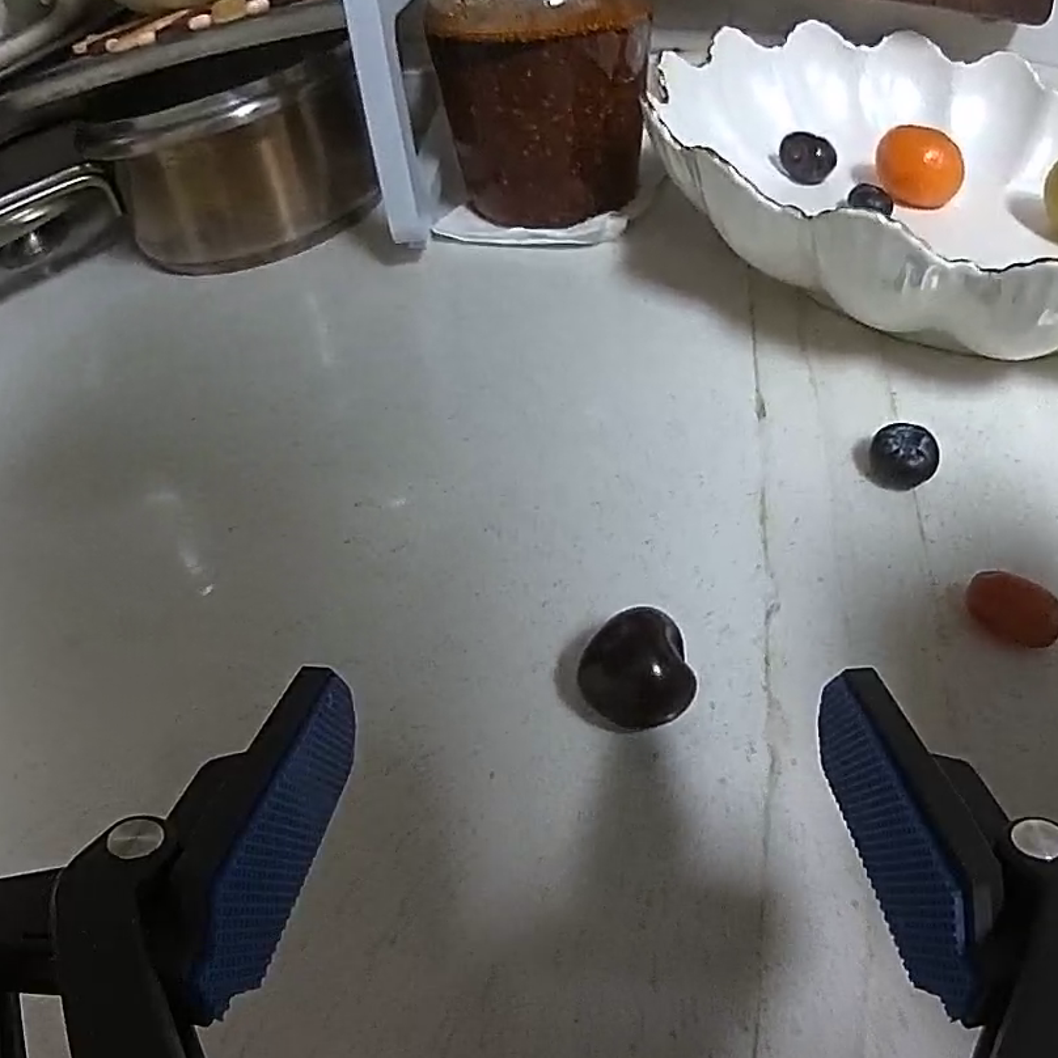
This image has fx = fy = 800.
With y growing downward, would a filter keeping objects whose y is smaller than the y of the blueberry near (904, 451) keep the dark fruit near (634, 676)? Answer: no
Were this image turned on its side clockwise, would the blueberry be shown below or above the dark fruit near (634, 676)? Answer: below
Moving the center of a region of interest from the dark fruit near (634, 676) over to the blueberry, is the horizontal move to the left or right? Answer: right
After turning the picture upside down, would the dark fruit near (634, 676) end up nearer the top edge than the blueberry? Answer: yes
